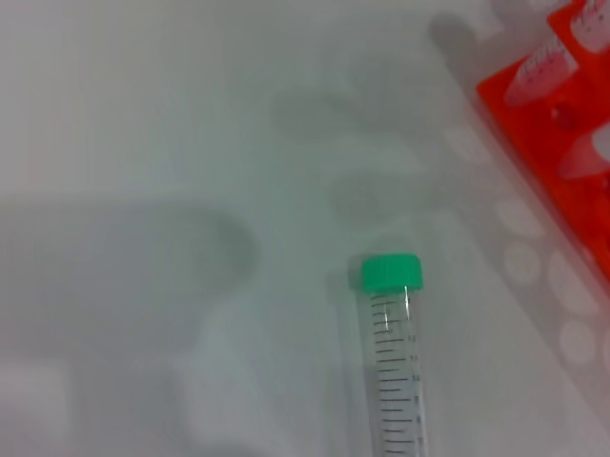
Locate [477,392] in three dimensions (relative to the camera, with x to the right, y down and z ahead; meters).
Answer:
(0.064, 0.058, 0.211)

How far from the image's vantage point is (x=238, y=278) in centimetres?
20.0

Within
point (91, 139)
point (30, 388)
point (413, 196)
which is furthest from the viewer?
point (413, 196)

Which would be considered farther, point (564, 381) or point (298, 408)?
point (564, 381)

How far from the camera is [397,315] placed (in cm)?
20.7

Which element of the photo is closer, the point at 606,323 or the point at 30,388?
the point at 30,388

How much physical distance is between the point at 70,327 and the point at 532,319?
166mm

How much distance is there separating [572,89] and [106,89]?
18.0 cm

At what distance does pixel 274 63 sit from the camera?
225mm

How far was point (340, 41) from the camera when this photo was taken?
236 mm

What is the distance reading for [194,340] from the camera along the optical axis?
190mm

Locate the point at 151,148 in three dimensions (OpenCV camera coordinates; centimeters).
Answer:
(-5.2, -2.9, 20.4)

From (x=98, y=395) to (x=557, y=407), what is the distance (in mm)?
162

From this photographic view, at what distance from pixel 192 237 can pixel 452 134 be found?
0.375ft

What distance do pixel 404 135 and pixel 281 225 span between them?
0.212ft

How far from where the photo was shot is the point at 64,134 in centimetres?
19.7

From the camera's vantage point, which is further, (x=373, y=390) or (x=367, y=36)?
(x=367, y=36)

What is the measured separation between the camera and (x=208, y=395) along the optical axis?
7.36 inches

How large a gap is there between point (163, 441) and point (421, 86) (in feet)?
0.546

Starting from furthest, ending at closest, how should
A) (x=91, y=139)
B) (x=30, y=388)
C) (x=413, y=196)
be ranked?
(x=413, y=196), (x=91, y=139), (x=30, y=388)

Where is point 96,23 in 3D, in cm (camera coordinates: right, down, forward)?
(-7.3, -7.5, 21.1)

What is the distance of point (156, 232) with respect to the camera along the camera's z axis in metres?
0.197

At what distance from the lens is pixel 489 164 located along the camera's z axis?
9.39 inches
